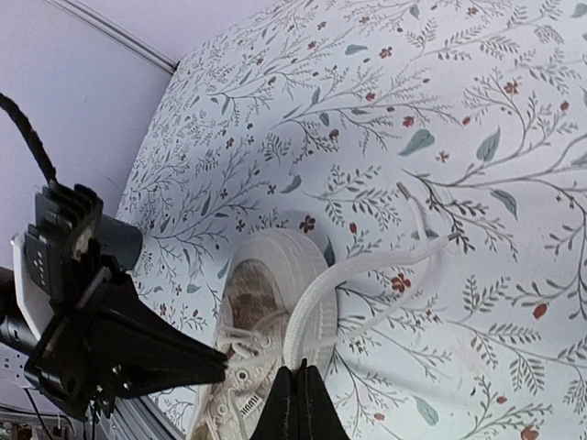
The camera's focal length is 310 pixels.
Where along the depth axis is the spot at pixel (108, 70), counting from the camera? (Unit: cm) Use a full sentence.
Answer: The camera is separated from the spot at pixel (108, 70) by 65.0 cm.
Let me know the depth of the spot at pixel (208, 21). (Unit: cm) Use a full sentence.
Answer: The camera is separated from the spot at pixel (208, 21) by 59.0 cm.
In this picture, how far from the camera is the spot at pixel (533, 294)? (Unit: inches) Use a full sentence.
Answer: The z-distance from the camera to the spot at pixel (533, 294) is 6.0 in.
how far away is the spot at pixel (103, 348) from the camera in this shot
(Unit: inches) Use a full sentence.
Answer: The distance from the camera to the spot at pixel (103, 348) is 5.2 in.
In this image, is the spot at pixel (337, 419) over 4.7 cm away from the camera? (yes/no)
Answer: yes
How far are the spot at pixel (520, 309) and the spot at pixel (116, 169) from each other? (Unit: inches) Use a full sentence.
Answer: As the crow flies, the spot at pixel (520, 309) to the spot at pixel (116, 169) is 32.8 in.
